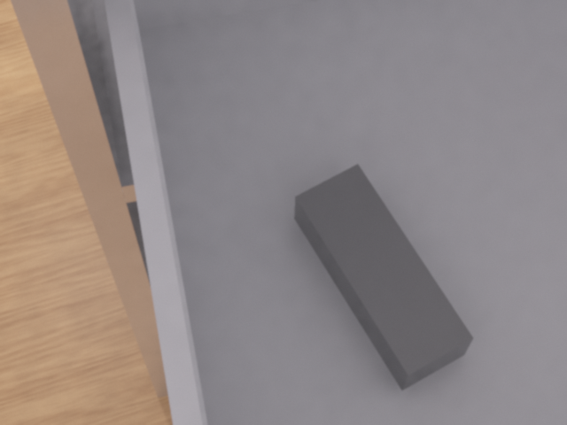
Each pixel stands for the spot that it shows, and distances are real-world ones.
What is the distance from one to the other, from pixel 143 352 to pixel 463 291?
280 mm

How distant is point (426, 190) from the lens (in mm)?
472

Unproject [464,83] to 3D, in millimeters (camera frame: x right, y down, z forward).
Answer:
(77, -55, 492)

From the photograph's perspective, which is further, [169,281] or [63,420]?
[63,420]

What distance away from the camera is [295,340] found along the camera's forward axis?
1.464 ft

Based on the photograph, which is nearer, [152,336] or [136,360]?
[152,336]

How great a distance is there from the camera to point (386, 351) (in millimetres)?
431

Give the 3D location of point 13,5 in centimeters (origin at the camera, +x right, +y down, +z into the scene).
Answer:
(-8.1, -6.2, 34.6)

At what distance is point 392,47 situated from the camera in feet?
1.635

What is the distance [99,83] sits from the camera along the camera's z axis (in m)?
0.448

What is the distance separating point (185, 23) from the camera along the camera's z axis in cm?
50.2

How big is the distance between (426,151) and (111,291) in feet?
1.265

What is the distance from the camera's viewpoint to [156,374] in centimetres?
73.0

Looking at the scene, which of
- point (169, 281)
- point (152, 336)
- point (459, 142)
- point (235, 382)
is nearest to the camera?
point (169, 281)

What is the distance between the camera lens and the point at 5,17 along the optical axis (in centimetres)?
89.8

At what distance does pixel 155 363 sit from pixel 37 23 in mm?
382

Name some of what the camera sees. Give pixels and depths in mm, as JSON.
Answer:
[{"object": "block", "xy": [381, 277], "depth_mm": 433}]

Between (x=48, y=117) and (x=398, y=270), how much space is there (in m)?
0.491
